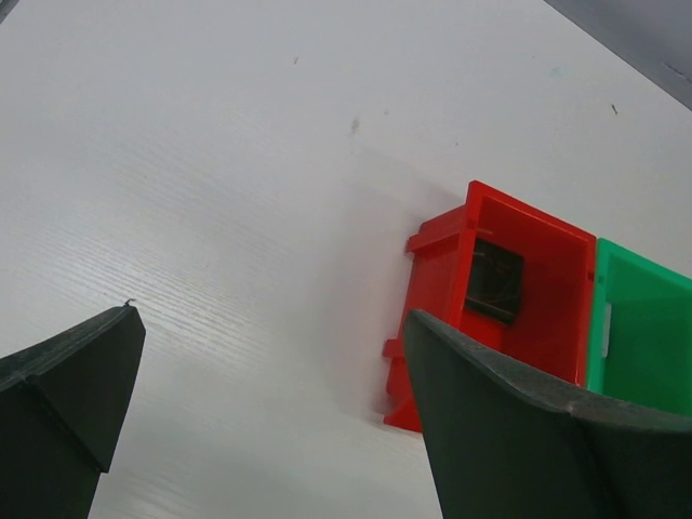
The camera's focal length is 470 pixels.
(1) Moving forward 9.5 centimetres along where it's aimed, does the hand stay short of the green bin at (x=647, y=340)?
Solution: yes
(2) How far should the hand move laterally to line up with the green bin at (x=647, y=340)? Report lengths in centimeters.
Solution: 32.2 centimetres to the right
